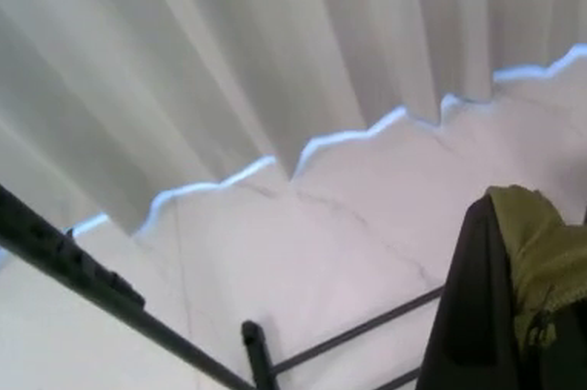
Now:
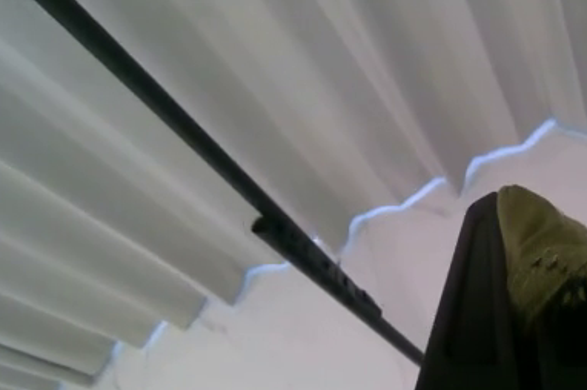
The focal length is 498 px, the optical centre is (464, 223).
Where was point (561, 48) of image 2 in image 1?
[413, 30]
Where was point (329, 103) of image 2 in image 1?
[126, 48]
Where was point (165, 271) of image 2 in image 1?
out of view
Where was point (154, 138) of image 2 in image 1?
out of view
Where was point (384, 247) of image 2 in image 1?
[196, 231]
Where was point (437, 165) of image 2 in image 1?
[267, 143]
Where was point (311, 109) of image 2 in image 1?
[100, 52]
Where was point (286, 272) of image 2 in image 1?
hidden
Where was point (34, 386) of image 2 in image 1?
out of view
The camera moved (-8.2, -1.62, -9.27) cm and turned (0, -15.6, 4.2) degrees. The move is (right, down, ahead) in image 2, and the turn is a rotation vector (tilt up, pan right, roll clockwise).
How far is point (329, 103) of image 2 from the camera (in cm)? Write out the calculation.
Same point in image 1: (126, 48)
Lens distortion: too large to triangulate
Depth ≈ 123.7 cm
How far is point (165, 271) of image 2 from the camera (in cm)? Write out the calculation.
Same point in image 1: out of view, so can't triangulate
Depth ≈ 142.0 cm
